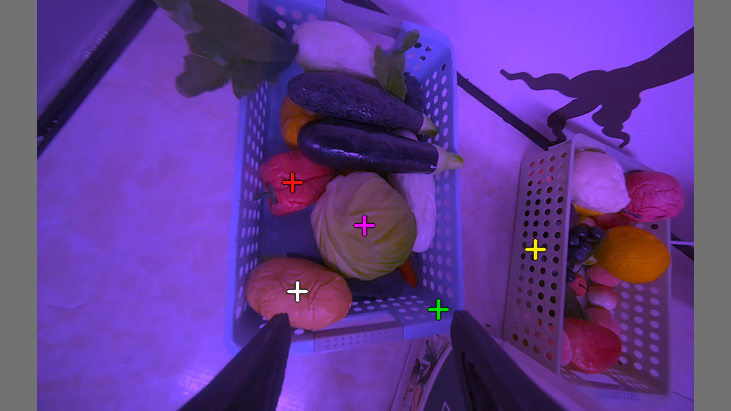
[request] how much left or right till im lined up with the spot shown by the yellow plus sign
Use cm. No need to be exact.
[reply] Right by 23 centimetres.
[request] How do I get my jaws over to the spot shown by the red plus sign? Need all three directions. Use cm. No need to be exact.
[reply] Left by 7 centimetres / up by 0 centimetres / forward by 14 centimetres.
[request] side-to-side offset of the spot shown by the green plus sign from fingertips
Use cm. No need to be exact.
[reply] Right by 8 centimetres.
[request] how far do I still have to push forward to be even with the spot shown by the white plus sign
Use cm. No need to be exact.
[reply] 7 centimetres.
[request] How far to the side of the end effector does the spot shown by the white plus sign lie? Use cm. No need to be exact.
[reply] Left by 5 centimetres.
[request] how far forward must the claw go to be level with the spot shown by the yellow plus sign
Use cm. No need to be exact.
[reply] 19 centimetres.
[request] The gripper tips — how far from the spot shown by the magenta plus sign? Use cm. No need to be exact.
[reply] 9 centimetres.
